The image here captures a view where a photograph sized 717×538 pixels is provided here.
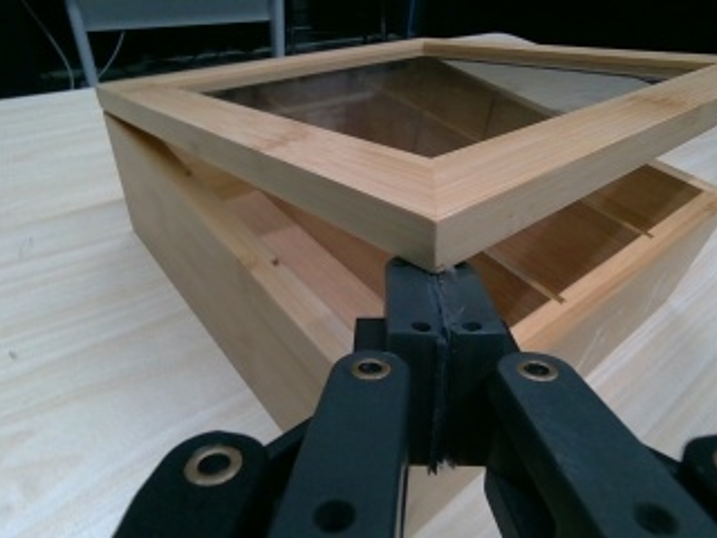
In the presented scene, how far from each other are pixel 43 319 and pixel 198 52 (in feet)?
7.720

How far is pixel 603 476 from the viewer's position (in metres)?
0.052

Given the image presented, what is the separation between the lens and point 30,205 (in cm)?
31.1

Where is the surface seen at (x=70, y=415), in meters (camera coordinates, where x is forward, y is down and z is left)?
(0.202, 0.060, 0.117)

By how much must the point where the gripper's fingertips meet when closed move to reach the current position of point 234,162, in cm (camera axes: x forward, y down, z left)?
(4.8, -4.2, 5.6)

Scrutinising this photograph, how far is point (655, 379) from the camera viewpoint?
9.26 inches

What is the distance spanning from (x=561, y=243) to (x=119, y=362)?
0.695ft

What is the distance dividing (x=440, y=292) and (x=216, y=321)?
15.7 centimetres

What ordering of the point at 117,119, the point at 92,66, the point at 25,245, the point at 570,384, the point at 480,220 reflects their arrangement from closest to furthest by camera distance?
1. the point at 570,384
2. the point at 480,220
3. the point at 117,119
4. the point at 25,245
5. the point at 92,66

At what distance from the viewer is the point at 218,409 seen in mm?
209

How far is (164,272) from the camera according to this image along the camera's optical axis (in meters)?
0.269

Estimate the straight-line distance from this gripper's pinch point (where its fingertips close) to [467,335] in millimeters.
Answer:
38

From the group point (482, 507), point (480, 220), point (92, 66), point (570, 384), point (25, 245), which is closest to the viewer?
point (570, 384)

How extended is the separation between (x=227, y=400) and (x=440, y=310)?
0.156m

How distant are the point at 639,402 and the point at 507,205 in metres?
0.182

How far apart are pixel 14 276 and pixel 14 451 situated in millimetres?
108

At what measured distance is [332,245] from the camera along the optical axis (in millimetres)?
286

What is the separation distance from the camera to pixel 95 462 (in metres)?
0.188

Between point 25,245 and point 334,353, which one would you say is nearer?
point 334,353

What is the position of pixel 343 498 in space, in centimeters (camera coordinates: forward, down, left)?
(5.0, 2.4, 0.1)

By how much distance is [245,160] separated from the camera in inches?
5.88

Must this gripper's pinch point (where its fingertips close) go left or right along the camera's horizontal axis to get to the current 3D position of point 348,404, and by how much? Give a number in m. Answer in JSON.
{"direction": "left", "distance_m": 0.017}

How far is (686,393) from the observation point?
0.754ft

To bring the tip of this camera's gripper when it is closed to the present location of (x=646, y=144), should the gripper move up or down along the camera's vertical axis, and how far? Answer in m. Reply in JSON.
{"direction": "up", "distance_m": 0.048}

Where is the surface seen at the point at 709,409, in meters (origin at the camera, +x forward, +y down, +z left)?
(0.224, 0.068, -0.169)

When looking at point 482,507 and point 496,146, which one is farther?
point 482,507

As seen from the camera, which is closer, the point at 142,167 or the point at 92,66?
the point at 142,167
